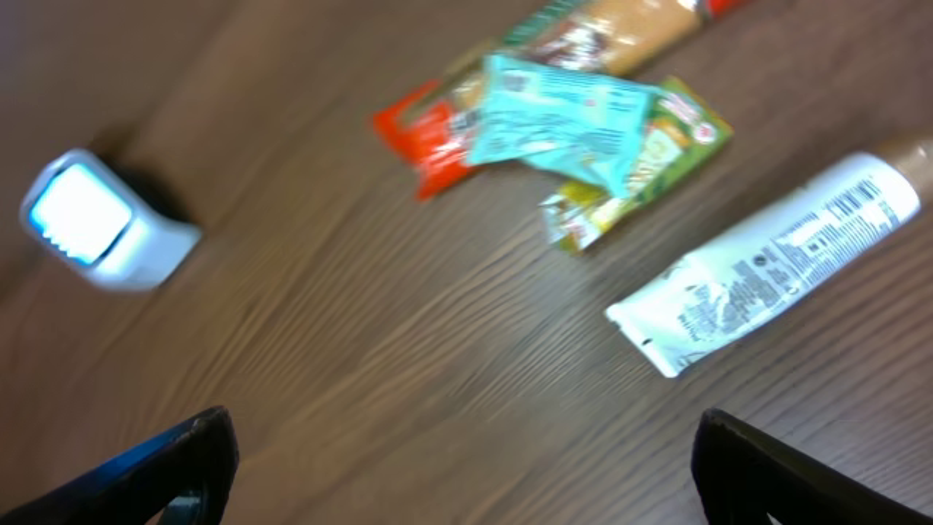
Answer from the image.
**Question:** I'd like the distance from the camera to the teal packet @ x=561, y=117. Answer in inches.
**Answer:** 13.1

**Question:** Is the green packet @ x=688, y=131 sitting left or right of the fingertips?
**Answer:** right

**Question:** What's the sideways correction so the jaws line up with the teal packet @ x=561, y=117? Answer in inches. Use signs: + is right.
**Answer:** 2.7

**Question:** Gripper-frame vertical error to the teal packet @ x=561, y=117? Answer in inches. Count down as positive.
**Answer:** -1.0

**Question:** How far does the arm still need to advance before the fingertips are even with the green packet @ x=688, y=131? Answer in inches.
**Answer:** 9.8

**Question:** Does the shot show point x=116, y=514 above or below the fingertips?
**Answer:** below

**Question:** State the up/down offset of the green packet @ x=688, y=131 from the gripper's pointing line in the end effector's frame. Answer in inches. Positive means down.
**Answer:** -0.8

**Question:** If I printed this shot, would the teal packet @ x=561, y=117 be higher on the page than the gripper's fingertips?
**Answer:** yes

